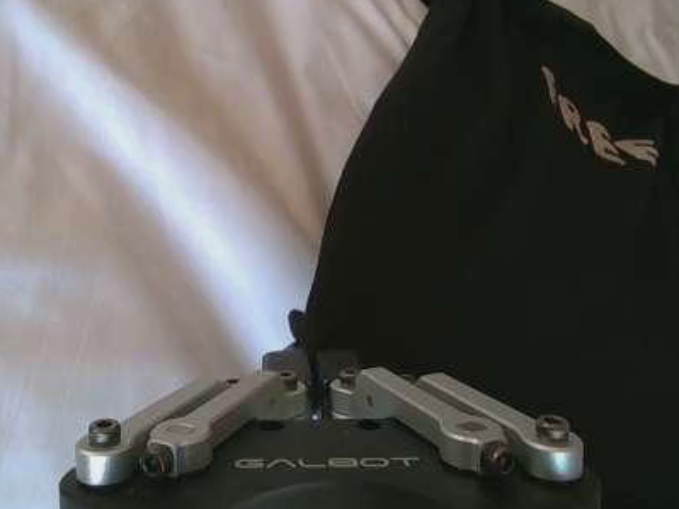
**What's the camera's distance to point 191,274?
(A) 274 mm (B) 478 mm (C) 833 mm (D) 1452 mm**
A

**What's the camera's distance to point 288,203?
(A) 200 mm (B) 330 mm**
B

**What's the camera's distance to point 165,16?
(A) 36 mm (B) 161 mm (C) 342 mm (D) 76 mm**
C

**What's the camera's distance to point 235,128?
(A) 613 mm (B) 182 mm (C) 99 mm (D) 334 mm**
D

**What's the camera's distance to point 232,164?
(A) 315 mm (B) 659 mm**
A

